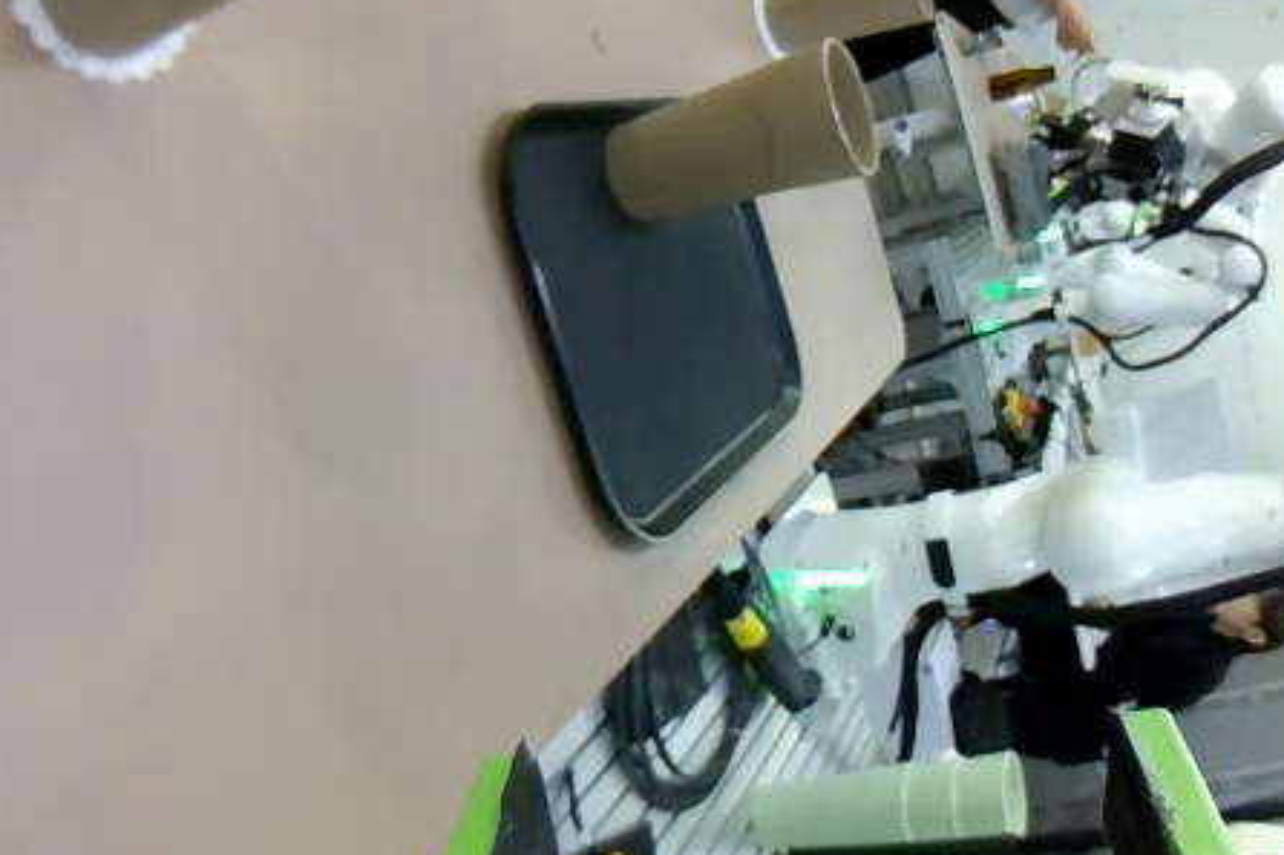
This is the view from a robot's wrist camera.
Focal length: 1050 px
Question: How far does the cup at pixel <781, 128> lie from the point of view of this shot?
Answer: 598 millimetres.

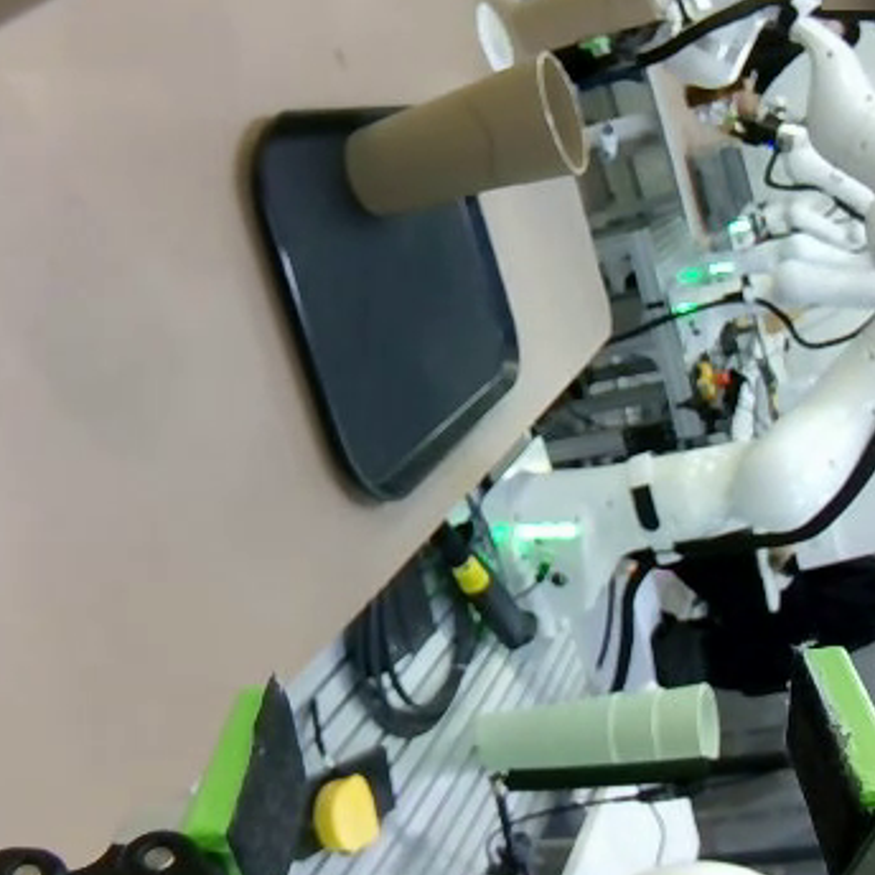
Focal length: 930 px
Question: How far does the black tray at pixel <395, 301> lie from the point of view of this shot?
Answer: 685 millimetres.

